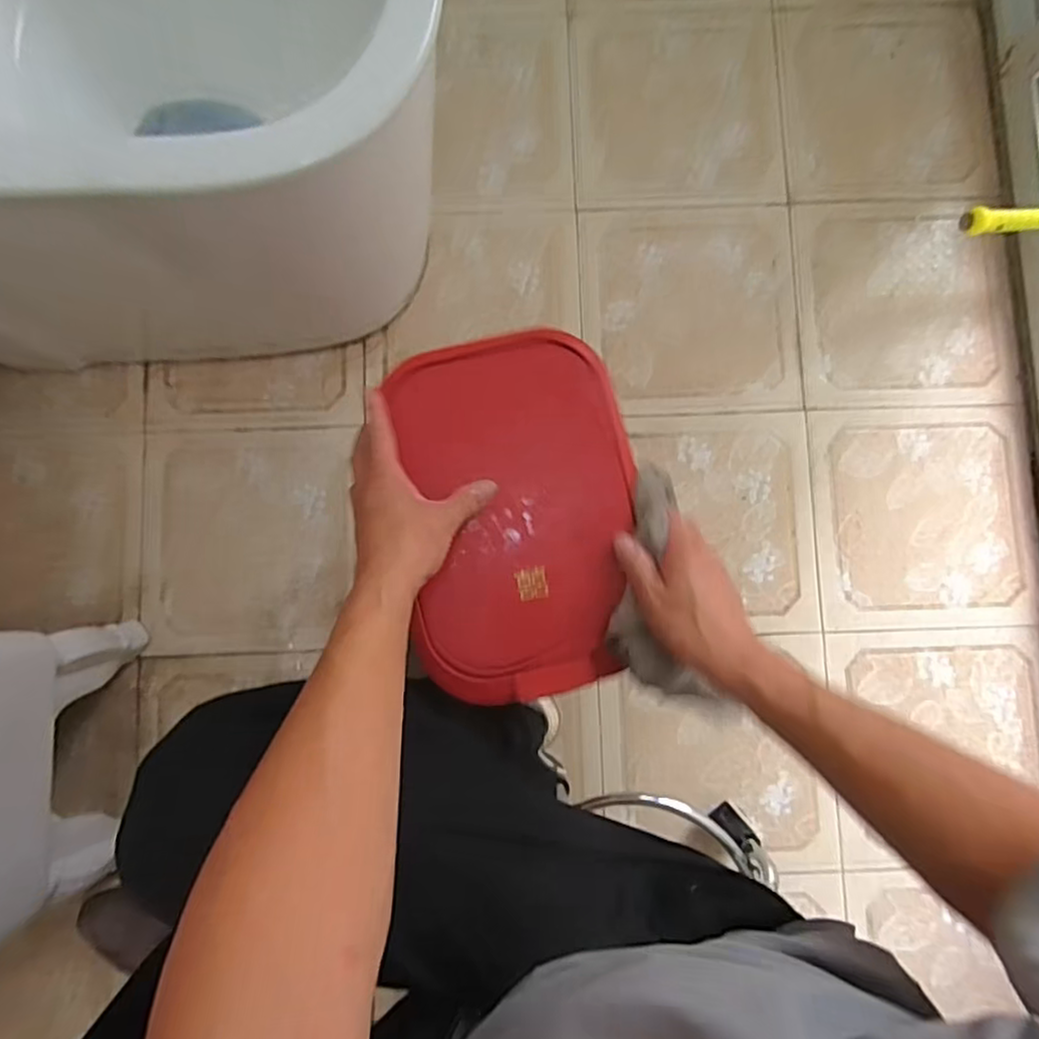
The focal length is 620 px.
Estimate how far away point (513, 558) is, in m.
0.493
